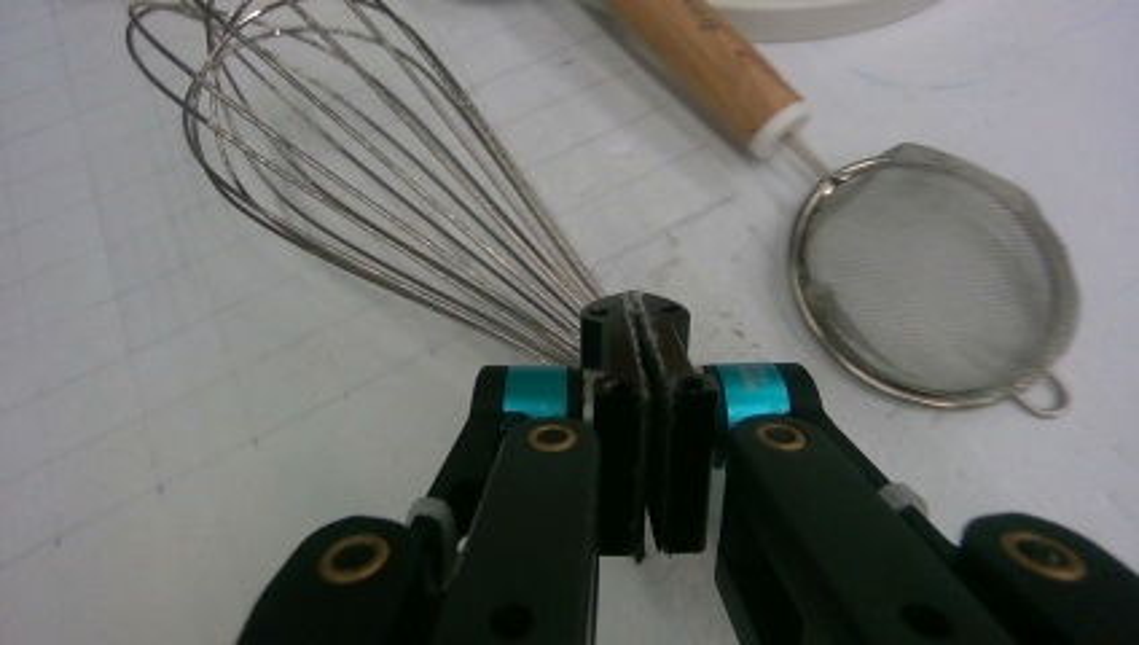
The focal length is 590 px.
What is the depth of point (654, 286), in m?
0.16
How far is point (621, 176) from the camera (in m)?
0.17
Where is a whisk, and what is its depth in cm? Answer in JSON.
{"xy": [342, 141], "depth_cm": 18.3}
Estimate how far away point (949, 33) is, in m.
0.19
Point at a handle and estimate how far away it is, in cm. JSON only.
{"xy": [710, 57], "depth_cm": 15.8}
